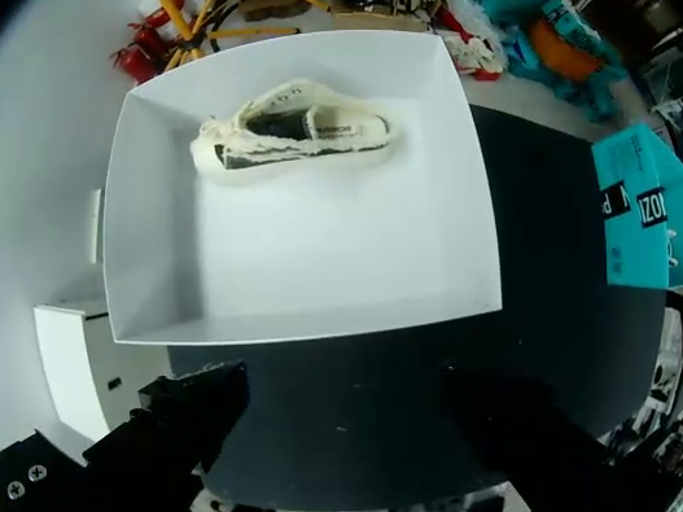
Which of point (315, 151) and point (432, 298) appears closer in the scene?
point (315, 151)

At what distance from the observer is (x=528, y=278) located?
344 mm

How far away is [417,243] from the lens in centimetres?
34.4

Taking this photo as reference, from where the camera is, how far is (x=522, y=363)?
33.7cm

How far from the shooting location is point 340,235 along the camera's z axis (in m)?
0.34

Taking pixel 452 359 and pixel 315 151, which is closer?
pixel 315 151

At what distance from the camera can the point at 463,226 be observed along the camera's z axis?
0.888ft

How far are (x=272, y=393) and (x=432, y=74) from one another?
1.538 ft

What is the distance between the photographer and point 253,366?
33.9cm

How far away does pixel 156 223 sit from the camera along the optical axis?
0.30 meters

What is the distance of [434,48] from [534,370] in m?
0.48

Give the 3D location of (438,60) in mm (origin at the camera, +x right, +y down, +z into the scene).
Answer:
(109, -227, 241)

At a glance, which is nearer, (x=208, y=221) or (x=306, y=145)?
(x=306, y=145)

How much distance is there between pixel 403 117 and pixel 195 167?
0.31 m

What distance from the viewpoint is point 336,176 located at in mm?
348

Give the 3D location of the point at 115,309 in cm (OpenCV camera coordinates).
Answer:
(-23.5, 5.1, 20.9)

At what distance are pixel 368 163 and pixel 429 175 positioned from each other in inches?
3.24

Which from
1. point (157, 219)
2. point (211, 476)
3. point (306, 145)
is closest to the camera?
point (306, 145)

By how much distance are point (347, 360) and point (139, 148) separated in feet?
1.27

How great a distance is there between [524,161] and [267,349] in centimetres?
48.3

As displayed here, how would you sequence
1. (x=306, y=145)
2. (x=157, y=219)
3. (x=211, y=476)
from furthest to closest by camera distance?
(x=211, y=476) → (x=157, y=219) → (x=306, y=145)

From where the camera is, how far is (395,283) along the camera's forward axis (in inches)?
13.47

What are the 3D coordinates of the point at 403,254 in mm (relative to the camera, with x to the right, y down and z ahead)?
(79, -2, 344)
